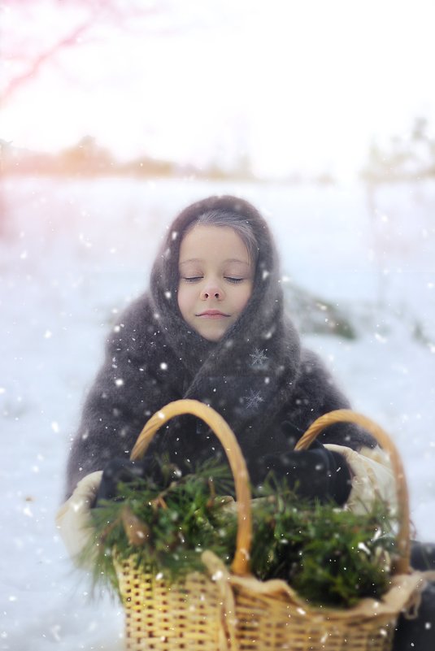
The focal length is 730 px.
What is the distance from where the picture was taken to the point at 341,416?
1.12 m

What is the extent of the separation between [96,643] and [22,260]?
148 centimetres

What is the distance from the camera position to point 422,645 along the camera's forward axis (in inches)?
40.6

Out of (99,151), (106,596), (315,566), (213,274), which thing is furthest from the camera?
(99,151)

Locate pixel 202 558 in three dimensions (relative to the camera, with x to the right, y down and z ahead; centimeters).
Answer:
(-2, 32, 100)

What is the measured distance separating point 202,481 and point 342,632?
0.29m

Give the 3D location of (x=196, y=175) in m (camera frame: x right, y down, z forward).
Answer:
(-0.07, -0.50, 2.44)

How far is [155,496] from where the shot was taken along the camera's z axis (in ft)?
3.58

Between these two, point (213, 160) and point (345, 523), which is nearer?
point (345, 523)

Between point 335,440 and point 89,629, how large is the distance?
2.26ft

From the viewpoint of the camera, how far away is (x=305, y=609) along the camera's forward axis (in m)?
0.95

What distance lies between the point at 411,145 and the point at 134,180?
0.98 m

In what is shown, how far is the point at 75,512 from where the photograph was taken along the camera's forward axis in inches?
47.2

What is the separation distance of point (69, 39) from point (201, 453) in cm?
135

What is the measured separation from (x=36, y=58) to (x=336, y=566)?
171cm

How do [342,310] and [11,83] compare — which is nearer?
[11,83]

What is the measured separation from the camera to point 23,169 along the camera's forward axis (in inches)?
95.8

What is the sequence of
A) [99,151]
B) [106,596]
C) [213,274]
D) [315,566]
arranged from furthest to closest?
[99,151]
[106,596]
[213,274]
[315,566]

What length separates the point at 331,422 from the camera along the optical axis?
118 centimetres

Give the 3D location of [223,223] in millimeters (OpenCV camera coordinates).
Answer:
(11, -202, 1439)

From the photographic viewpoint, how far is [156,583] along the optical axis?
1.06 meters

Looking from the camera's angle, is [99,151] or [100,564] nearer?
[100,564]

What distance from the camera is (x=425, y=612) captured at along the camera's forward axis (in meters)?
1.04
